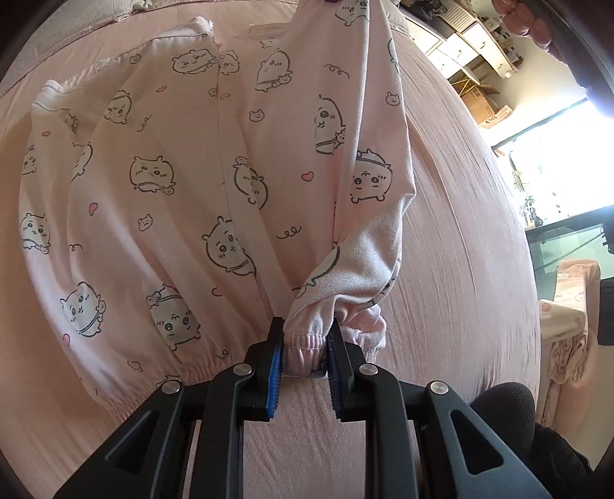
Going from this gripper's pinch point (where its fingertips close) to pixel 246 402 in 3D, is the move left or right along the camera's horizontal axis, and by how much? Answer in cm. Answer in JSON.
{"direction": "left", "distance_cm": 1.8}

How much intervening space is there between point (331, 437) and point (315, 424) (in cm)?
2.6

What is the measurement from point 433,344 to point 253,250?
0.237m

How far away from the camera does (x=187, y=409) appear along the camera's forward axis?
0.061 meters

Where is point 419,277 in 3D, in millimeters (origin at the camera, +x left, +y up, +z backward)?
(-133, -17, -249)

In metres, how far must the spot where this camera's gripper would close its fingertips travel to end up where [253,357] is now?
0.048

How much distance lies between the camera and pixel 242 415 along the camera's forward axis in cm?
6.5

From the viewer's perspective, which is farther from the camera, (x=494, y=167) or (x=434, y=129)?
(x=494, y=167)

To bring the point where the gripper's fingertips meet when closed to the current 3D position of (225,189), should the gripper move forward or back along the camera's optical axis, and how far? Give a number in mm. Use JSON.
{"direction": "forward", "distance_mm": 25}

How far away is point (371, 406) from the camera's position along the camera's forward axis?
0.062 metres

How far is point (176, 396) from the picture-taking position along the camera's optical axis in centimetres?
6.0

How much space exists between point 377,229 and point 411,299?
0.159 meters

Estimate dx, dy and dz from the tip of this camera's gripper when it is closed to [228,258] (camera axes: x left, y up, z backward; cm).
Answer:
(5.0, 3.7, -2.3)

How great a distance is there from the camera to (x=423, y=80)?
0.362 m

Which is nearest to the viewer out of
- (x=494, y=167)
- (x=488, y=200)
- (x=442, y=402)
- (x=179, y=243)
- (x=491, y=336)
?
(x=442, y=402)

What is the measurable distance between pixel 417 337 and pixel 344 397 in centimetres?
20.8

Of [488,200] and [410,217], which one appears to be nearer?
[410,217]

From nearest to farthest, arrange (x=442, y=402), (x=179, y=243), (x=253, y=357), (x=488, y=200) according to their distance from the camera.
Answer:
(x=442, y=402), (x=253, y=357), (x=179, y=243), (x=488, y=200)

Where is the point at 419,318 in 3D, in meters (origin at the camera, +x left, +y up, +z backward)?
(-0.131, -0.063, -0.240)

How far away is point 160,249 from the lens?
0.144 meters

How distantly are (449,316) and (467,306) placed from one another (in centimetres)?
5.2

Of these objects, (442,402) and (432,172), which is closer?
(442,402)

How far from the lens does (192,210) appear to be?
15.4cm

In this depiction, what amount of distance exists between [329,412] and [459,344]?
0.700ft

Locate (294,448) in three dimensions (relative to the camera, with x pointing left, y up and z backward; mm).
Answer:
(8, -167, -165)

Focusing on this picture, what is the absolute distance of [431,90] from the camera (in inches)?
14.29

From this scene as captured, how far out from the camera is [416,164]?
281 mm
